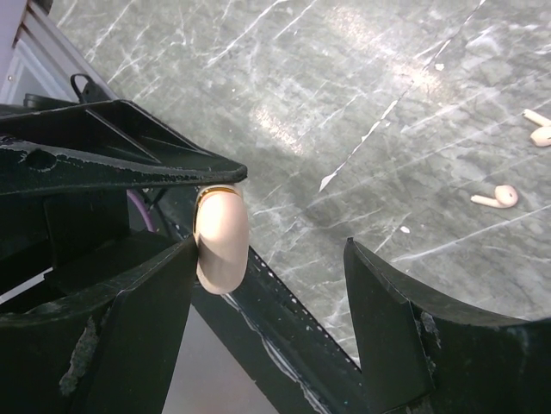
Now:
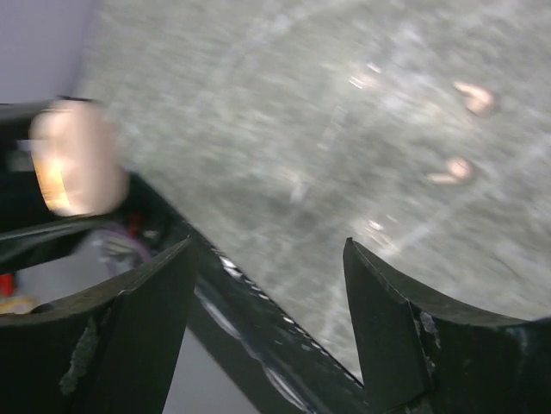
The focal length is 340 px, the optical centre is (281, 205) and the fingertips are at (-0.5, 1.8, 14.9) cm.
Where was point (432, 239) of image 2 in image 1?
[459, 254]
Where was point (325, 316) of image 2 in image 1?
[333, 303]
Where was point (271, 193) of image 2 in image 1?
[297, 174]
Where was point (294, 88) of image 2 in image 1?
[341, 65]
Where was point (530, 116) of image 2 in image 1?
out of view
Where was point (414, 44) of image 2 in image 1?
[491, 54]
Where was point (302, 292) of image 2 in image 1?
[314, 278]
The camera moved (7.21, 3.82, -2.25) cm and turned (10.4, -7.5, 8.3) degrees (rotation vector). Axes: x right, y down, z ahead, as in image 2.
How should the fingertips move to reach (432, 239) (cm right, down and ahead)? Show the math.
In image 1: (459, 254)
Lens distortion: small
Corrected for the turn = (459, 254) rotated by (-10.4, 7.5, -8.3) degrees = (540, 293)
Parallax in x = 540 − 432 = 108 px
Pixels from centre = 540 − 281 = 259 px
Depth = (focal length × move right − pixels from centre × move ahead) / parallax = (340 × 7.21 − 259 × (-2.25)) / 108 = (2451.4 − (-582.75)) / 108 = 3034.15 / 108 = 28.1 cm
Right of the camera = (x − centre x) × depth / focal length = (432 − 281) × 28.1 / 340 = 12.5 cm
Down from the camera = (y − centre y) × depth / focal length = (239 − 205) × 28.1 / 340 = 2.8 cm
From the fingertips = (right, down, depth) − fingertips = (12.5, 2.8, 28.1) − (-0.5, 1.8, 14.9) = (13.0, 1.0, 13.2) cm
Would the fingertips close on that exact spot? no
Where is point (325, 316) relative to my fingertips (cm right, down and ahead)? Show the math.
In image 1: (333, 303)
Lens distortion: small
Corrected for the turn = (333, 303) rotated by (-10.4, 7.5, -8.3) degrees = (405, 366)
Parallax in x = 405 − 325 = 80 px
Pixels from centre = 405 − 281 = 124 px
Depth = (focal length × move right − pixels from centre × move ahead) / parallax = (340 × 7.21 − 124 × (-2.25)) / 80 = (2451.4 − (-279)) / 80 = 2730.4 / 80 = 34.1 cm
Right of the camera = (x − centre x) × depth / focal length = (325 − 281) × 34.1 / 340 = 4.4 cm
Down from the camera = (y − centre y) × depth / focal length = (316 − 205) × 34.1 / 340 = 11.1 cm
From the fingertips = (right, down, depth) − fingertips = (4.4, 11.1, 34.1) − (-0.5, 1.8, 14.9) = (4.9, 9.3, 19.2) cm
Would the fingertips close on that exact spot? no
